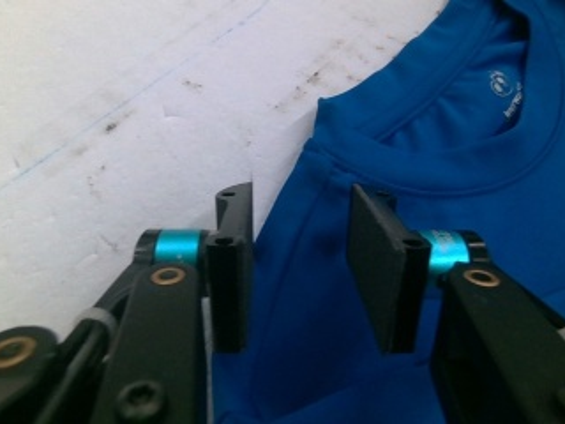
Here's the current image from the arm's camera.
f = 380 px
1. Measure the straight-line distance from the shirt at pixel (461,143) to the spot at pixel (20,149). (Unit: inches) No need to be exact. Say it as you would aloud.
Six inches.
2. How far away from the viewer does the shirt at pixel (461,143) sit? (Unit: inches) No need to be exact. Say it as you would aloud.
Five inches.
3. What's the camera depth reading for the spot at pixel (256,126)? (Unit: inches) No need to be exact. Say it as you would aloud.
Five inches.
